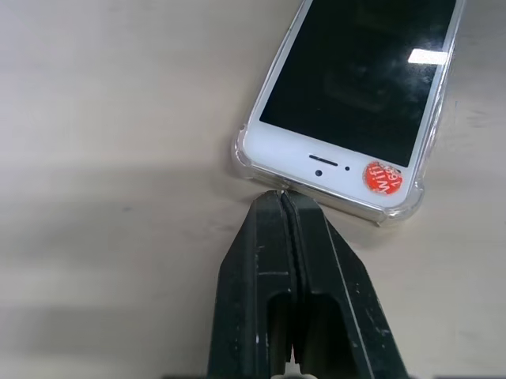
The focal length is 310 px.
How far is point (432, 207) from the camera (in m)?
0.099
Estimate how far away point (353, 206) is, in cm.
9.8
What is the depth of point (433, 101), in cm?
10.6
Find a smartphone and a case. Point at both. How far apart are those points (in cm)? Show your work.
Smartphone: at (340, 126), depth ~ 10.5 cm
Case: at (382, 216), depth ~ 9.6 cm
Gap in the image plane ~ 3.1 cm
Depth gap = 10.5 - 9.6 = 0.9 cm
Distance = sqrt(gap in the image plane**2 + depth gap**2) = sqrt(3.1**2 + 0.9**2) = 3.2 cm
